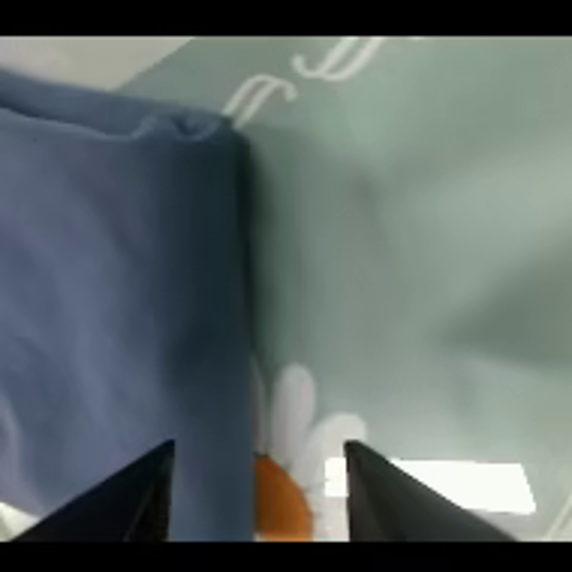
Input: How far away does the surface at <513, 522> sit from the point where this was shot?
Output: Looks like 17.7cm.
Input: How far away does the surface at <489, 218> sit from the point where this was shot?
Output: Looks like 14.9cm.
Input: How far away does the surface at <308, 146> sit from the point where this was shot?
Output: Looks like 17.1cm.
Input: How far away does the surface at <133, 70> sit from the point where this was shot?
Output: Looks like 19.8cm.
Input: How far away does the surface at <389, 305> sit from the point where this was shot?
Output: Looks like 17.5cm.
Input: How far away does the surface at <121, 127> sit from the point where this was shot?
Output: Looks like 20.4cm.
